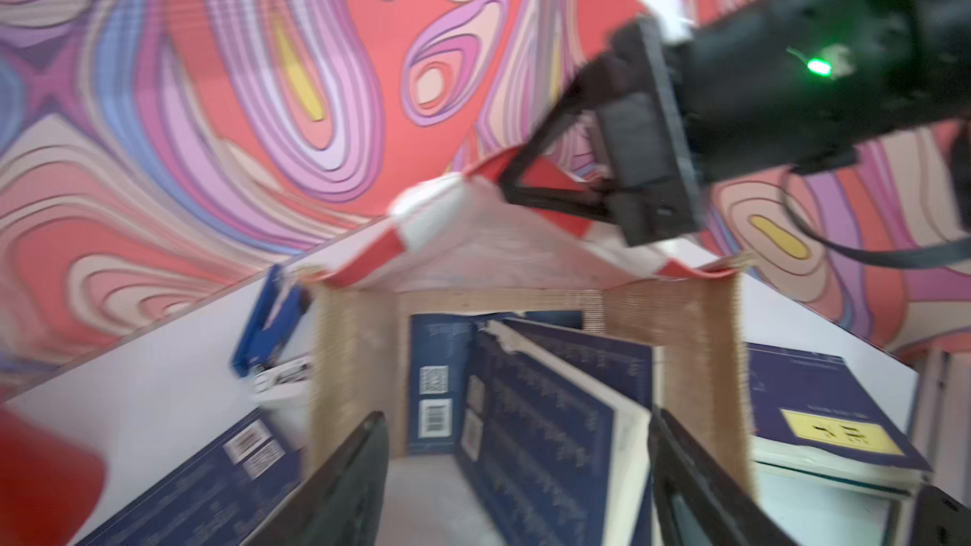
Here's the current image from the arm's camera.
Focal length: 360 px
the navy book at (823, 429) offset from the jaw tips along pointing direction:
16.8 cm
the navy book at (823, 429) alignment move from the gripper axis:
30.4 cm right, 23.5 cm down
